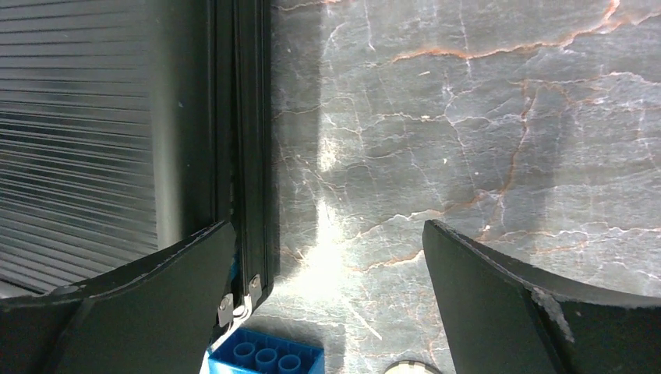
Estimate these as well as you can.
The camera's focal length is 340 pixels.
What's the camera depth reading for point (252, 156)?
16.6cm
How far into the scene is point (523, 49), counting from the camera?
13.6cm
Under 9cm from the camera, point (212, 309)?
no
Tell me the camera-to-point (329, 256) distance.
19.1cm
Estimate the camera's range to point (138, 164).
15.3cm
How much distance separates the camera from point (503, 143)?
14.6cm
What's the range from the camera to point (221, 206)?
15.1cm
